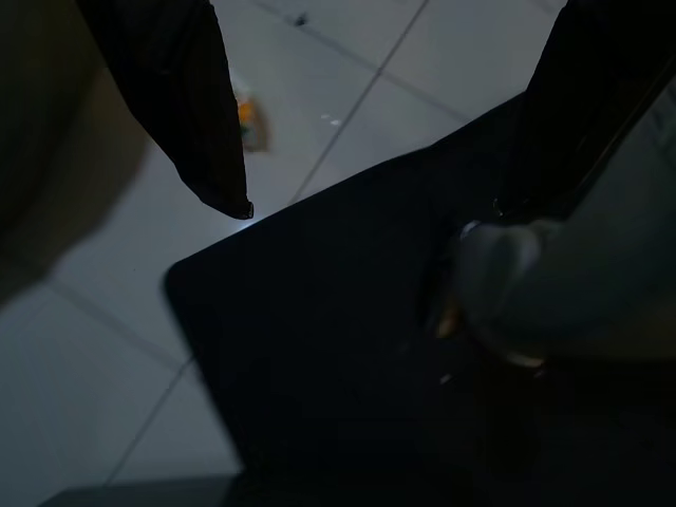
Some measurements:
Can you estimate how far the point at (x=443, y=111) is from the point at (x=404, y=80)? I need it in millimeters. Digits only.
88
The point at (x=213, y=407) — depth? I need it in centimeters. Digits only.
64
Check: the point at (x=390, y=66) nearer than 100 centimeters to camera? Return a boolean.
true
